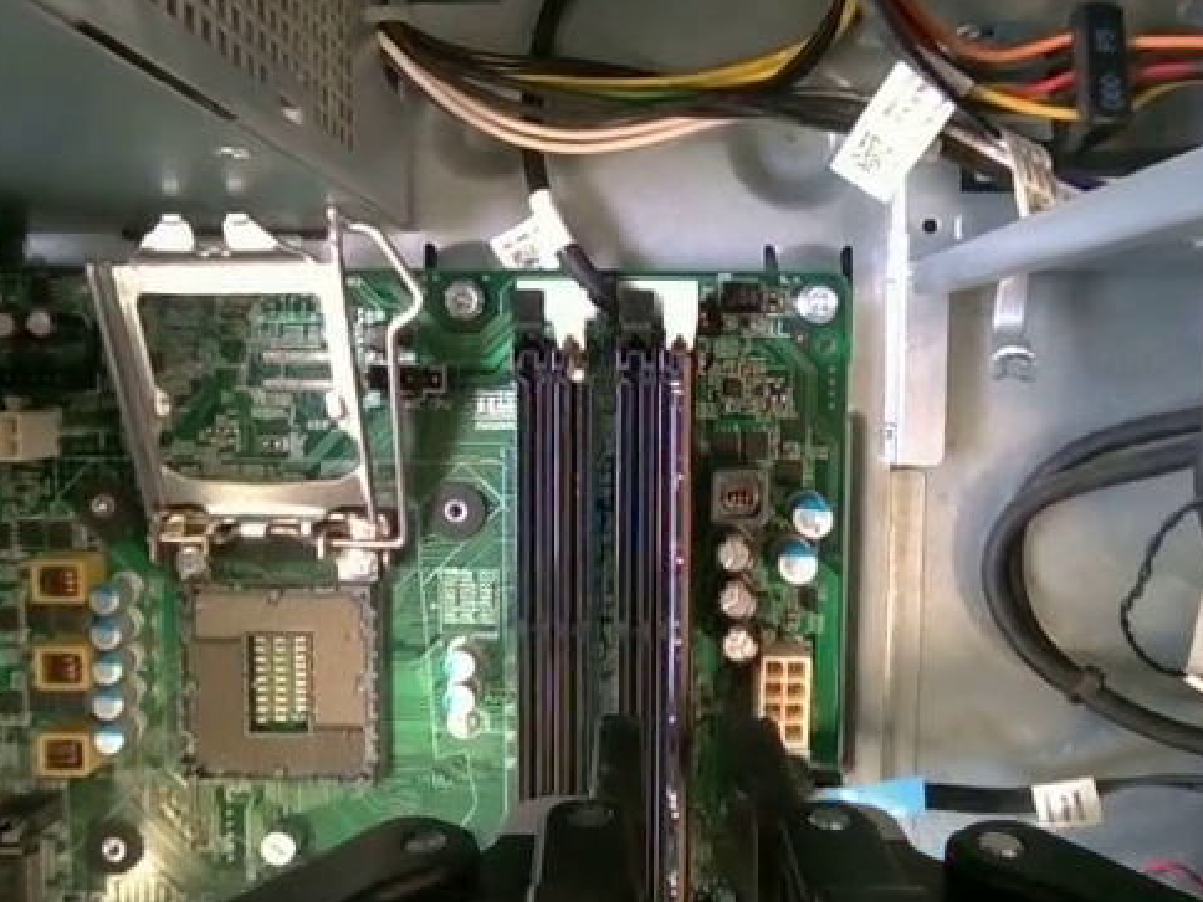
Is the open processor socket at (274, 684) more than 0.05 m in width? No.
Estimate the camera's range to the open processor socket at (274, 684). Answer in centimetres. 20.6 cm.
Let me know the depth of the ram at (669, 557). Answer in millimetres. 194 mm.
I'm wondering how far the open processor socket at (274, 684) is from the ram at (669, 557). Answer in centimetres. 8.8 cm.
